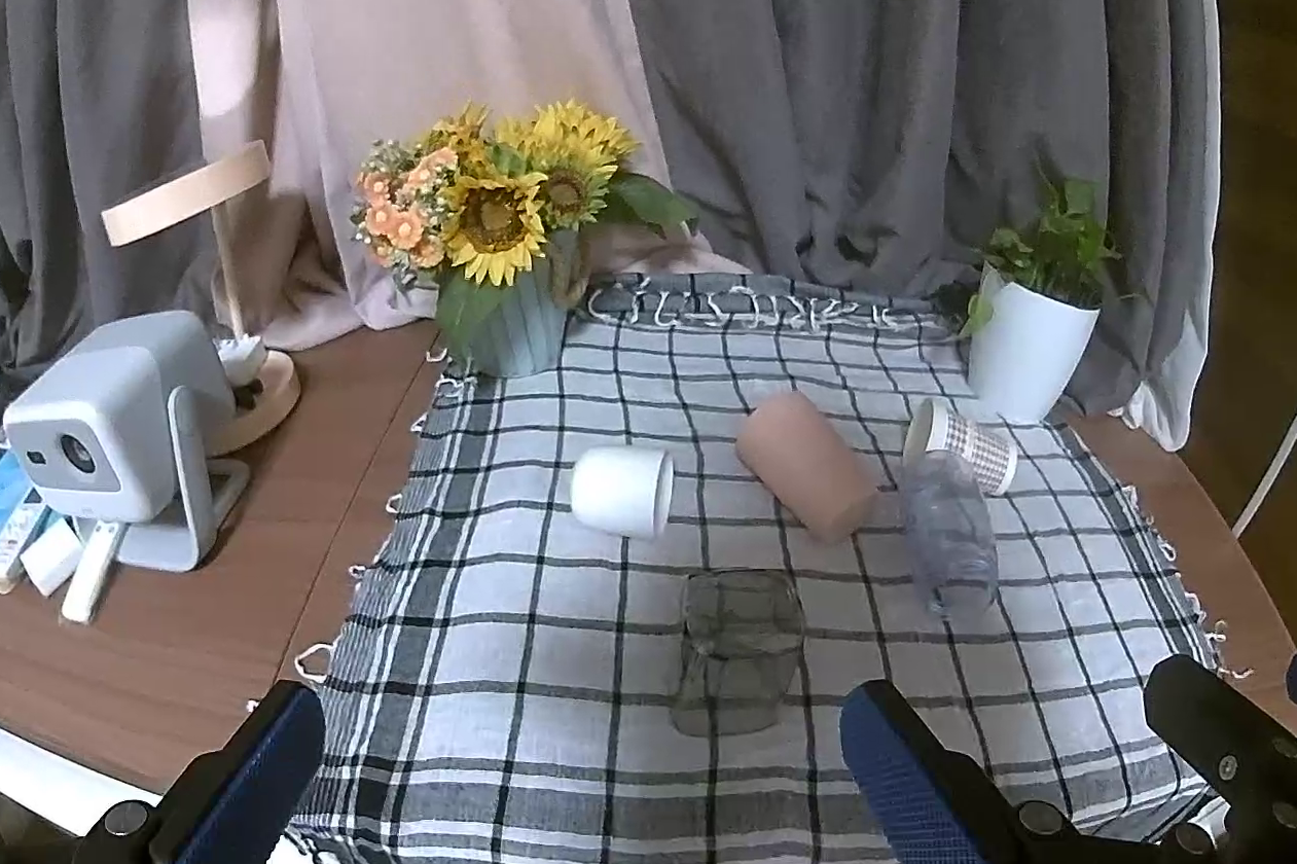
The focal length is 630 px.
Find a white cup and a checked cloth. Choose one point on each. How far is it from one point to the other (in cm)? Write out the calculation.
White cup: at (623, 490), depth ≈ 43.7 cm
Checked cloth: at (549, 765), depth ≈ 34.6 cm
Difference across the image ≈ 16.9 cm
Depth difference = 43.7 - 34.6 = 9.1 cm
Distance = √(difference across the image² + depth difference²) = √(16.9² + 9.1²) = 19.2 cm
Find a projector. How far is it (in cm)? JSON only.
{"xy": [112, 436], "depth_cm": 35.7}
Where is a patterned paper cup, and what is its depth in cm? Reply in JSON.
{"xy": [961, 443], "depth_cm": 46.6}
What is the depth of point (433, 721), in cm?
36.8
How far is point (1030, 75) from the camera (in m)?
0.430
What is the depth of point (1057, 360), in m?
0.508
